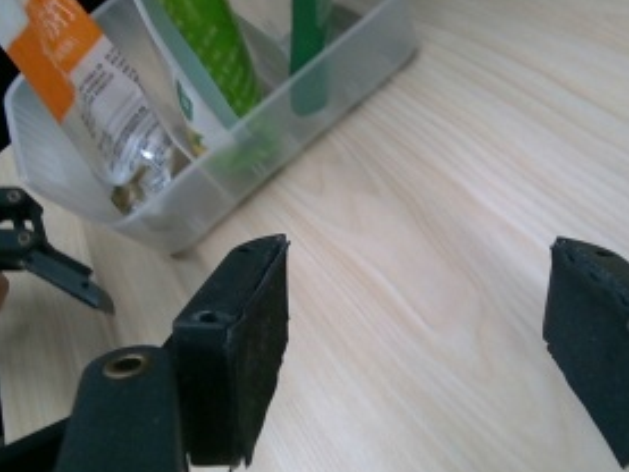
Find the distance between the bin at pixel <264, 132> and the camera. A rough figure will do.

286 mm

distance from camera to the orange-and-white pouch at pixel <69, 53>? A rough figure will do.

285 mm

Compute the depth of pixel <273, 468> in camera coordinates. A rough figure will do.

222 mm

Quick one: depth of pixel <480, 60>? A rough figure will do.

286 mm

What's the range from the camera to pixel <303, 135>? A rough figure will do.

304 mm

